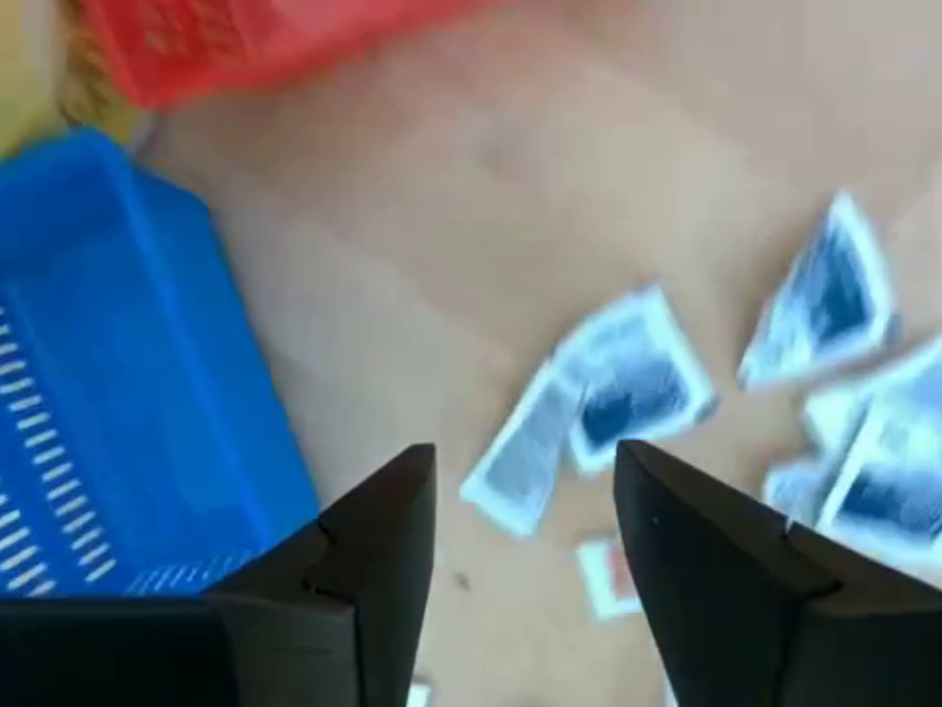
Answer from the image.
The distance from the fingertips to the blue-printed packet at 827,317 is 13.8 centimetres.
